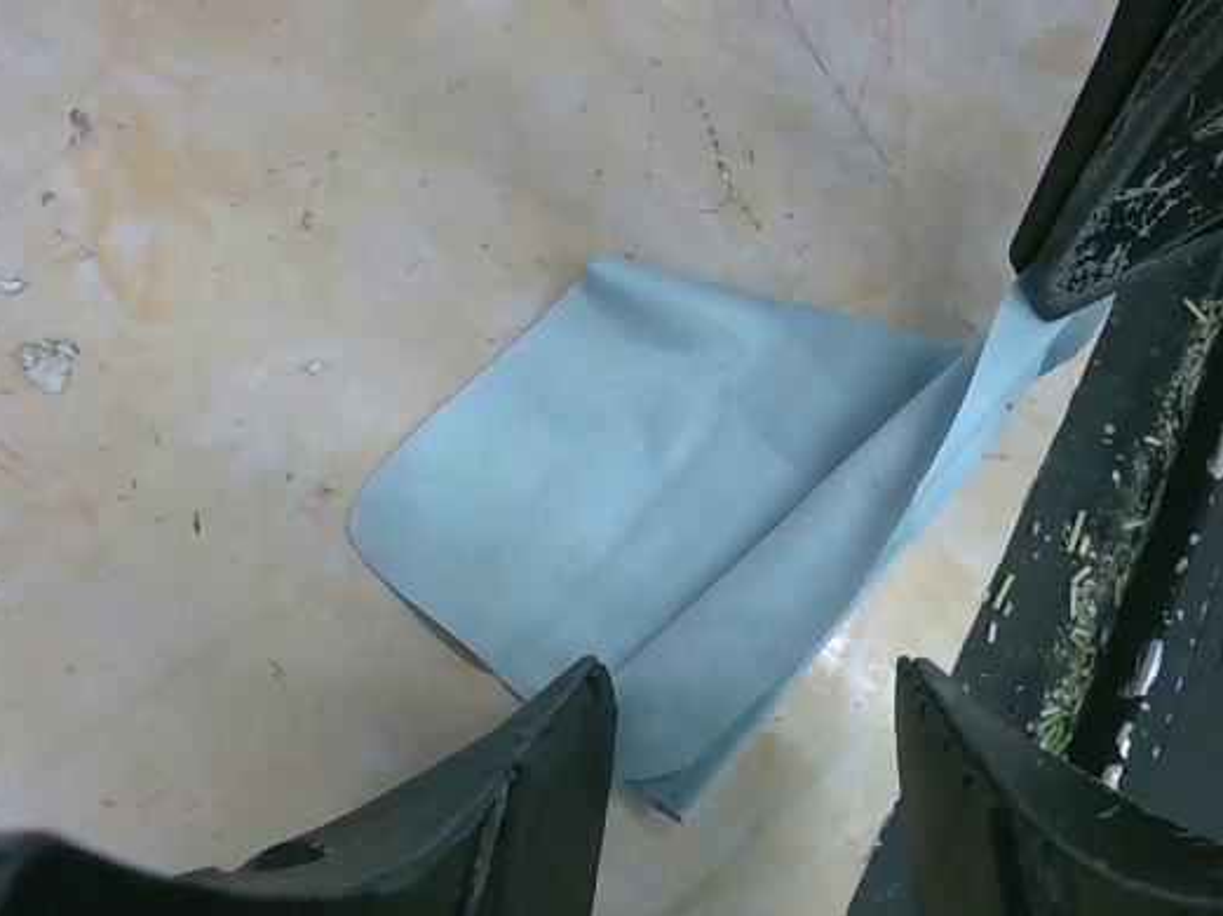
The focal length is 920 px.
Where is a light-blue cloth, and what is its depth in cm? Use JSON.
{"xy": [672, 487], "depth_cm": 17.6}
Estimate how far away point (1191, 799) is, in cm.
20.1
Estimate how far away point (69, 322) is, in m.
0.15
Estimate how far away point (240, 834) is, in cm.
14.0
